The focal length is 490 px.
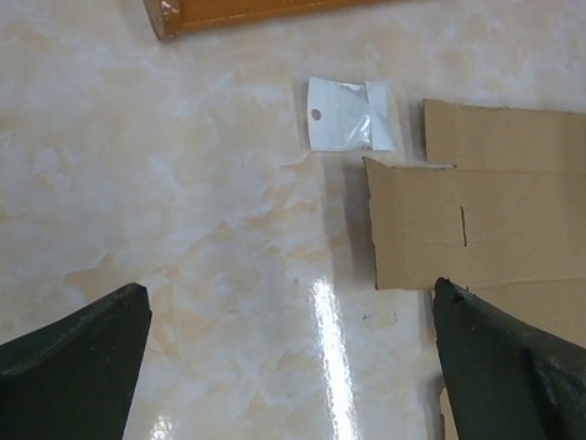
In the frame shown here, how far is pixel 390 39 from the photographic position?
1.237 feet

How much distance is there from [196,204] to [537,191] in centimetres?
27.4

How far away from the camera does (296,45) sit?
35.0cm

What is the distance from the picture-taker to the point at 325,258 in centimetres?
32.9

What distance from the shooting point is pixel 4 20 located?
0.290 m

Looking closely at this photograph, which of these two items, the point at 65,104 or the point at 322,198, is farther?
the point at 322,198

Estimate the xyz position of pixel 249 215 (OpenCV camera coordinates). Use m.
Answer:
(-0.029, -0.003, 0.317)

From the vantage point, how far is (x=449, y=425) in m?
0.327

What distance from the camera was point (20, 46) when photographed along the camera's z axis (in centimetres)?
29.0

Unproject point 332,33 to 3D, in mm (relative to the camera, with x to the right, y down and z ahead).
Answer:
(29, -137, 362)

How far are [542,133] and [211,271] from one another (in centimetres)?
29.8

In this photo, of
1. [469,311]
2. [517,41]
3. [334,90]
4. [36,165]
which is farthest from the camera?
[517,41]

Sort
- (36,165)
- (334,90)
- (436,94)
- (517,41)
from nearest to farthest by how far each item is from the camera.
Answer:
(36,165), (334,90), (436,94), (517,41)

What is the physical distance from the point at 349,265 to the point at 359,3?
0.187 m

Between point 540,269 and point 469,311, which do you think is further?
point 540,269

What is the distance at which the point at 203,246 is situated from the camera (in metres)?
0.304

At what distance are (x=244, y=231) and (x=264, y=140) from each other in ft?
0.210

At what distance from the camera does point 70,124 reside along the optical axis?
0.292 metres

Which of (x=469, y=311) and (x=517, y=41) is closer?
(x=469, y=311)

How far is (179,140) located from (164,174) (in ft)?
0.080

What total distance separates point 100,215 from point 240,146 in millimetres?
98

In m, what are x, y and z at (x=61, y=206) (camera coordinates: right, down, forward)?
(-0.135, -0.008, 0.282)

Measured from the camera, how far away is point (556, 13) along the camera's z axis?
1.442 ft
